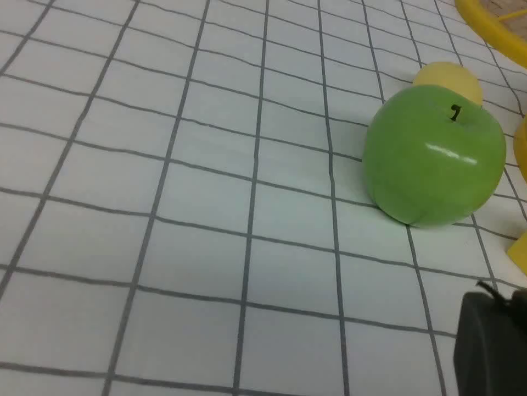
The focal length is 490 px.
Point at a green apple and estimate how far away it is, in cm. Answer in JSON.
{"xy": [433, 160], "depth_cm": 24.9}
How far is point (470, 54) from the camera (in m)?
0.485
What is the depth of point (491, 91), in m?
0.448
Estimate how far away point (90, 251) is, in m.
0.213
